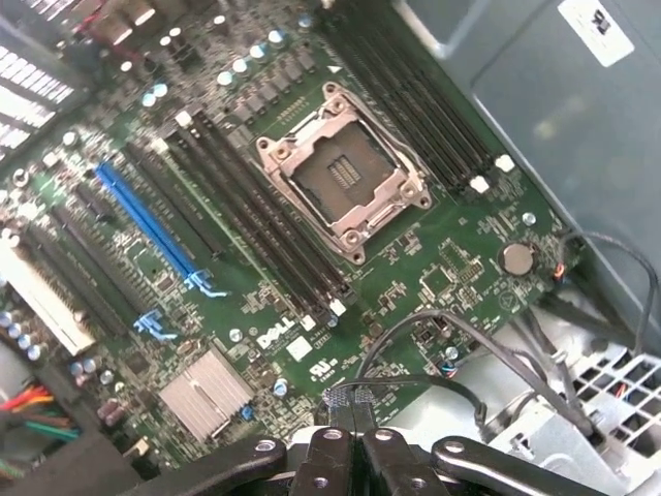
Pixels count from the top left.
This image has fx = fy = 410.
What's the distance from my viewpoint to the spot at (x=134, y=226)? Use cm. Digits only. 26.0
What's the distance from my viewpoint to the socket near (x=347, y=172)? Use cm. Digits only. 25.9
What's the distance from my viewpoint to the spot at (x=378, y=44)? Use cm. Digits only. 25.6
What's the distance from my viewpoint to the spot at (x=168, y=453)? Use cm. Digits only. 26.3
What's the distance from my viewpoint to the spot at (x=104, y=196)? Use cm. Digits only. 25.8
